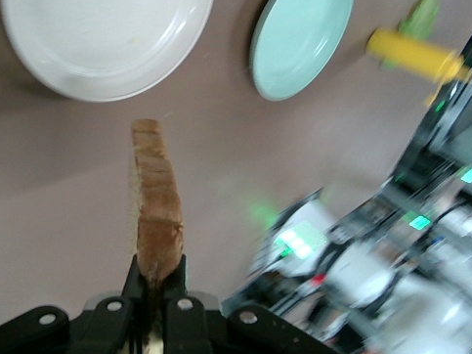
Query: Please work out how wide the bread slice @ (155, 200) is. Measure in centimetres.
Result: 1.8 cm.
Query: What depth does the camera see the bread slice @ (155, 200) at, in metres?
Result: 0.142 m.
